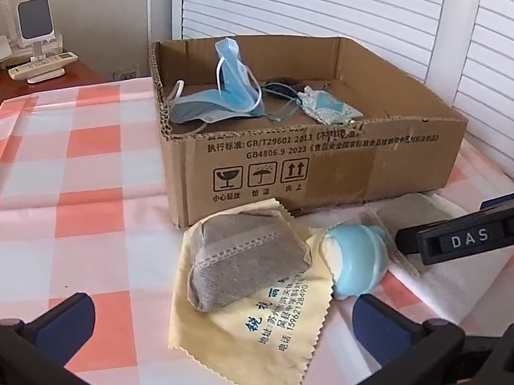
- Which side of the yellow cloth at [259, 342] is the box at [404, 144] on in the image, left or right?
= right
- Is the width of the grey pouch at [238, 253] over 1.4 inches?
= Yes
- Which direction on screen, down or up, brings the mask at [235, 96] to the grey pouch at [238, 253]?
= down
